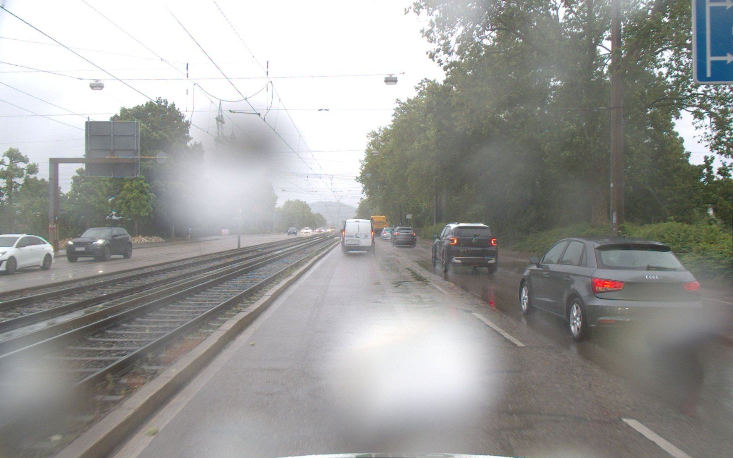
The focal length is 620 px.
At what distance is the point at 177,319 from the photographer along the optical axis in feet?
36.9

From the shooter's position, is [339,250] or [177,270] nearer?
[177,270]

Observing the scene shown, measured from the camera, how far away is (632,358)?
288 inches

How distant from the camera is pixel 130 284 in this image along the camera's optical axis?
18.0 meters

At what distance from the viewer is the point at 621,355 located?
24.3 feet

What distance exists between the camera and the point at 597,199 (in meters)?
26.0

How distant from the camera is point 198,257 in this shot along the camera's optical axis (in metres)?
31.3

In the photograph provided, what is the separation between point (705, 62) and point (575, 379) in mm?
9221

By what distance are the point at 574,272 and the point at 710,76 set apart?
8.46m

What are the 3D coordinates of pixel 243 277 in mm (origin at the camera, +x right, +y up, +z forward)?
(-4215, -1631, 20193)

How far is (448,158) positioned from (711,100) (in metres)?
17.2

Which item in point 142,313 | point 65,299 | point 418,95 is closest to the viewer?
point 142,313

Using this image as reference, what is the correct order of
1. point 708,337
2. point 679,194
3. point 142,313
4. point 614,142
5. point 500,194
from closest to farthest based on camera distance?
point 708,337
point 142,313
point 614,142
point 679,194
point 500,194

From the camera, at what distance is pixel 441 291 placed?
14033 millimetres

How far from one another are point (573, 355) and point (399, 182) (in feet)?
226

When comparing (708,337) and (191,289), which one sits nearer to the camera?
(708,337)

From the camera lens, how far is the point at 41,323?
9.46 meters

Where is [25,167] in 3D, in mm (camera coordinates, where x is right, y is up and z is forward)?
(-23422, 3730, 41562)

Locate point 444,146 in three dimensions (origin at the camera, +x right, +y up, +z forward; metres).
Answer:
(4.53, 4.72, 38.79)

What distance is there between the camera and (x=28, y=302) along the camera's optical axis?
13.1 metres

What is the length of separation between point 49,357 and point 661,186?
94.2 ft

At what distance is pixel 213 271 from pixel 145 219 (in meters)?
48.7

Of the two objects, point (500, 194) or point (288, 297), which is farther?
point (500, 194)
